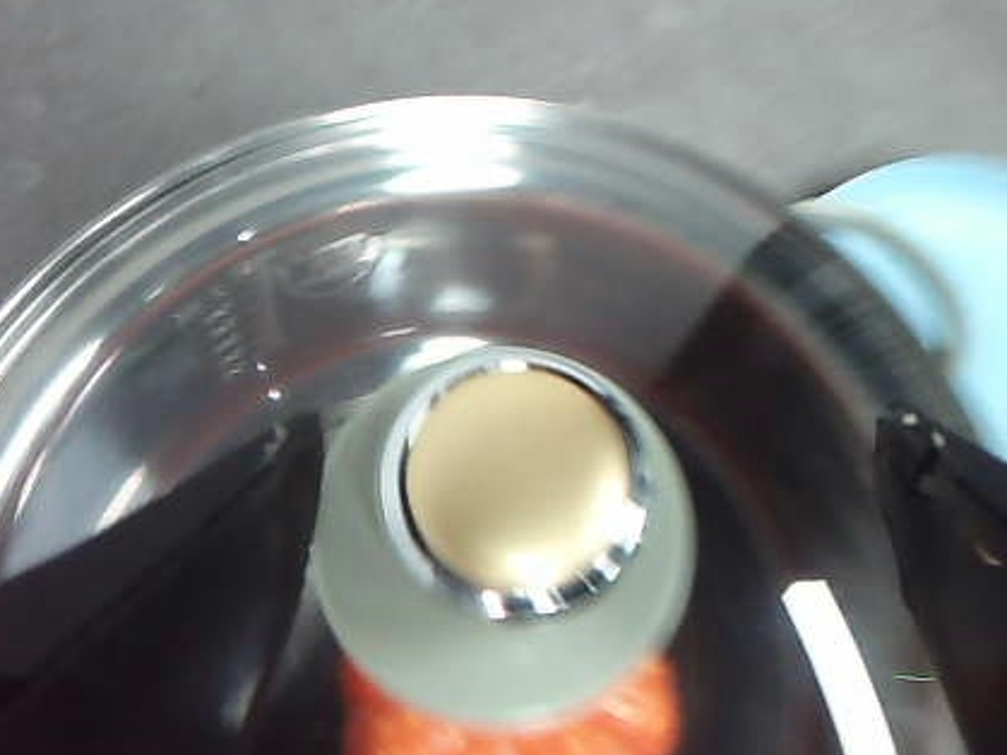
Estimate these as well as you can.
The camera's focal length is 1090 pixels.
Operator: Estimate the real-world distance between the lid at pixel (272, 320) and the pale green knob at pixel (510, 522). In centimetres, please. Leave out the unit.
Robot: 11.3
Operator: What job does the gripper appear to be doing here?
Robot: It appears to be reaching for the knob of a clear glass lid.
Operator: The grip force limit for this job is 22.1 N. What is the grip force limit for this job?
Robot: 22.1 N
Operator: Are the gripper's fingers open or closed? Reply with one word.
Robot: Open
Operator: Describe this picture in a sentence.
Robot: A round clear glass lid with a pale green knob and a shiny metal-ringed centre is seen from above between dark gripper fingers, with something orange below the knob and a light blue object to the right on a grey surface.
